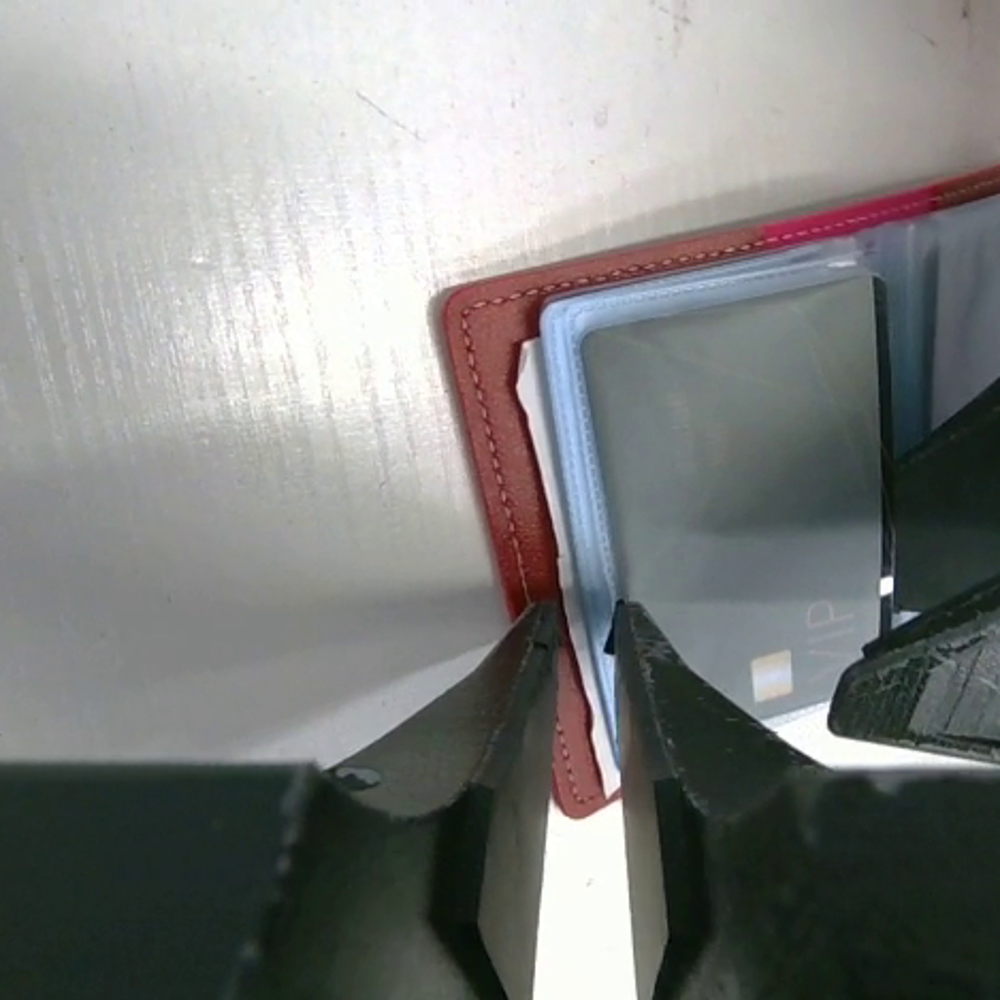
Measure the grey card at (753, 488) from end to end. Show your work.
Physical span ≈ 8.1 cm
Edge pixels: (727, 306), (786, 713)
Apparent span = √((786 − 727)² + (713 − 306)²) = 411 px
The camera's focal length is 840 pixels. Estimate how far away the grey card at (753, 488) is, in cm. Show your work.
Distance from the camera = focal length × physical span / apparent span = 840 × 8.1 / 411 = 16.6 cm
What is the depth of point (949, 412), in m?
0.186
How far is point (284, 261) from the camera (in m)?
0.118
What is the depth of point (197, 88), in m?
0.108
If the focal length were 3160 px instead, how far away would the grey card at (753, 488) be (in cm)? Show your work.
Distance from the camera = focal length × physical span / apparent span = 3160 × 8.1 / 411 = 62.3 cm
